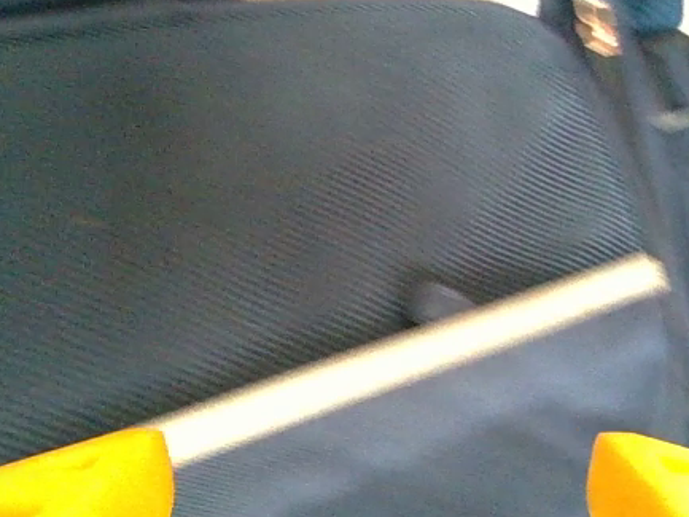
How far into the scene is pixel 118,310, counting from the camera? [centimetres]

Roughly 13.7 cm from the viewpoint.

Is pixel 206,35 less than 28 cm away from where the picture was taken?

yep

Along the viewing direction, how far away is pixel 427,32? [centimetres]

Its depth is about 17.5 cm.

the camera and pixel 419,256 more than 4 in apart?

yep

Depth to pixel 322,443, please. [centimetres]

It's 14.8 cm away.

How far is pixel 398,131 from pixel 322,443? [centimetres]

My estimate is 8.1 cm.

